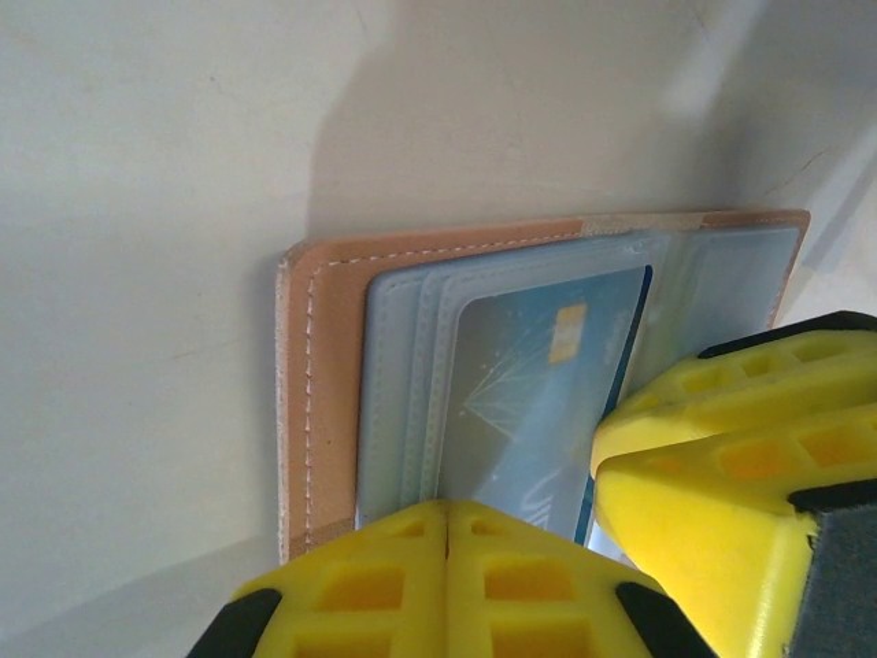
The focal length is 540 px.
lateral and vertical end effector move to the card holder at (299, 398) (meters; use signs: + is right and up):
-0.020, 0.032
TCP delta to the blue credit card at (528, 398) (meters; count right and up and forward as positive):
0.015, 0.015, 0.018
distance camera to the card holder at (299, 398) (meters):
0.073
